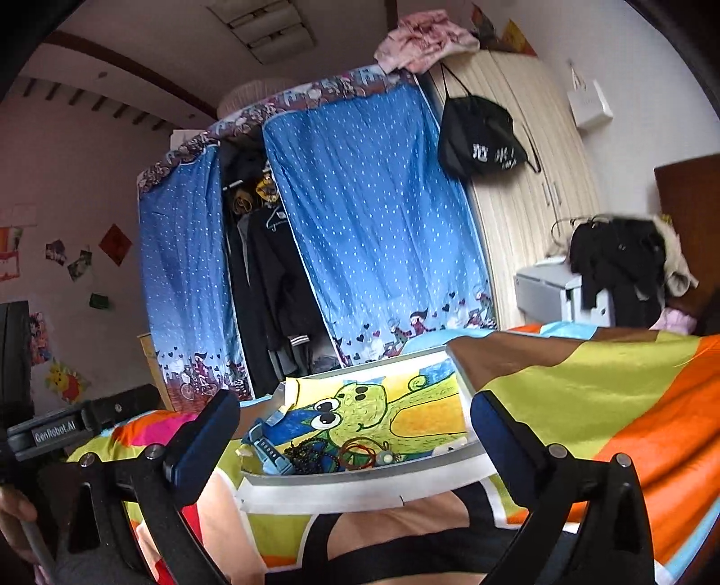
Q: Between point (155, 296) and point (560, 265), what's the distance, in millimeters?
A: I get 1849 millimeters.
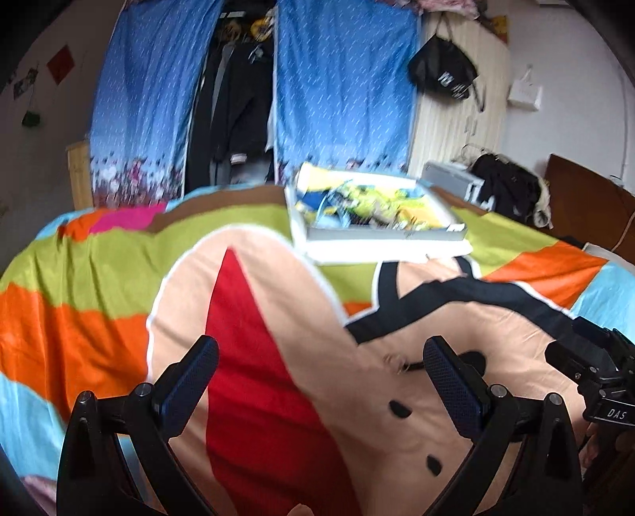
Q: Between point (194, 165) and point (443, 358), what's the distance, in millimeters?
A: I get 1173 millimeters.
